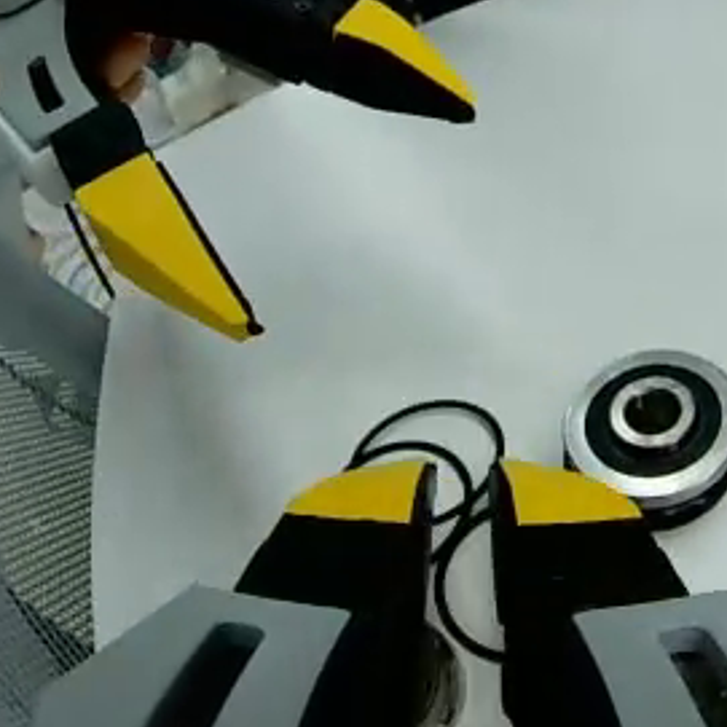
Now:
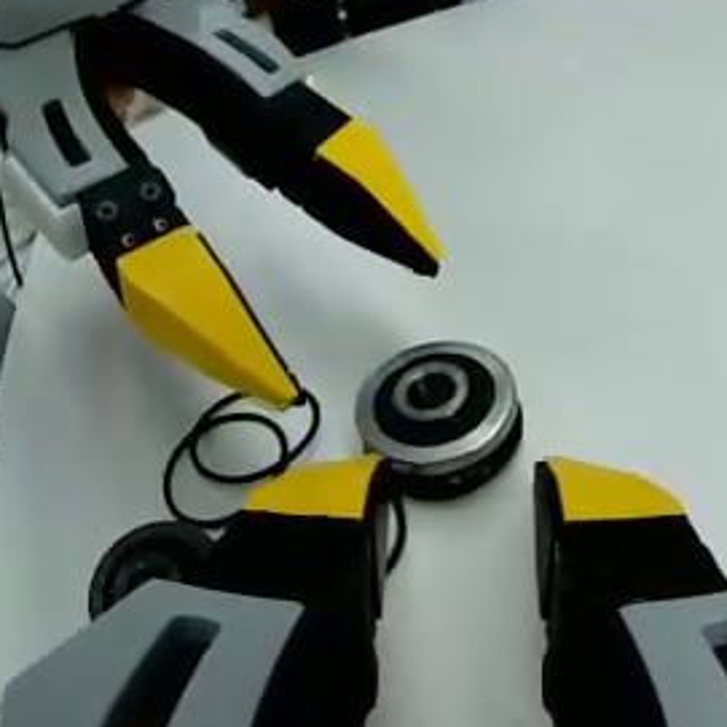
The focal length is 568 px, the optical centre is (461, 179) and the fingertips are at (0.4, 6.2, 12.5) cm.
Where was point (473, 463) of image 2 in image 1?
[704, 490]
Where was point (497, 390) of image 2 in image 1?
[720, 406]
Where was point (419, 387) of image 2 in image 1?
[638, 406]
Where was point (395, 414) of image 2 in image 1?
[614, 440]
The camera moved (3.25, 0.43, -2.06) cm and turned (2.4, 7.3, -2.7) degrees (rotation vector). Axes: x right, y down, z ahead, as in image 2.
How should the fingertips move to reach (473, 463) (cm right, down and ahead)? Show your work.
Match in image 1: (704, 490)
Lens distortion: too large to triangulate
Depth by eye ≈ 12.3 cm
Right of the camera ≈ 0.3 cm
Down from the camera ≈ 6.7 cm
From the fingertips = (right, down, depth) - fingertips = (0.3, 6.7, 12.3) - (0.4, 6.2, 12.5) = (-0.1, 0.5, -0.2) cm
Is that point where the fingertips would close? yes
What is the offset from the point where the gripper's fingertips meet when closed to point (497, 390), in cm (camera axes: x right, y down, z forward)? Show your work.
Match in image 1: (720, 406)
Lens distortion: too large to triangulate
Depth by eye ≈ 13.4 cm
Right of the camera ≈ 0.9 cm
Down from the camera ≈ 5.2 cm
From the fingertips = (right, down, depth) - fingertips = (0.9, 5.2, 13.4) - (0.4, 6.2, 12.5) = (0.5, -1.0, 0.9) cm
Is that point where the fingertips would close? maybe
